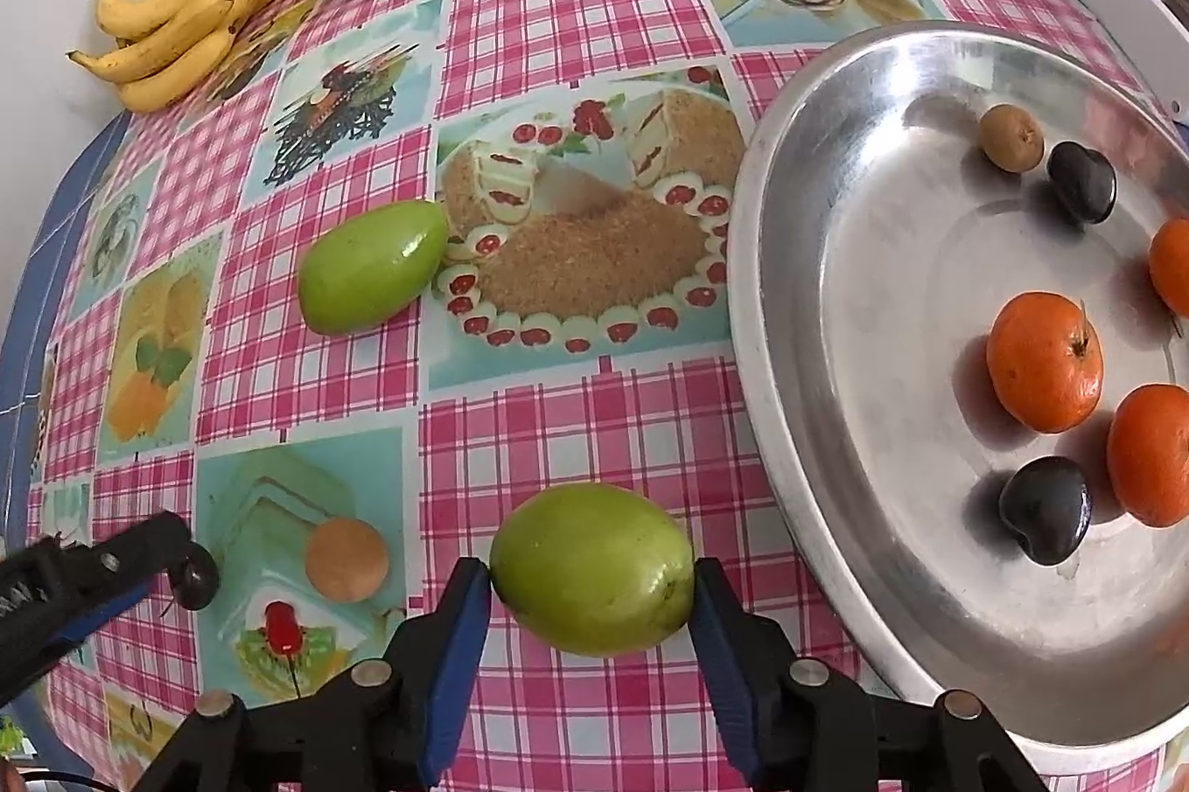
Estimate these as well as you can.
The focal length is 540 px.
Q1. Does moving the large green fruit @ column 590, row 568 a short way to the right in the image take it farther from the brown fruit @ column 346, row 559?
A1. Yes

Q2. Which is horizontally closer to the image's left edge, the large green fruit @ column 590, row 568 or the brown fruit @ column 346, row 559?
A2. The brown fruit

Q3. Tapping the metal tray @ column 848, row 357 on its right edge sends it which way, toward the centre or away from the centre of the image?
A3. Toward the centre

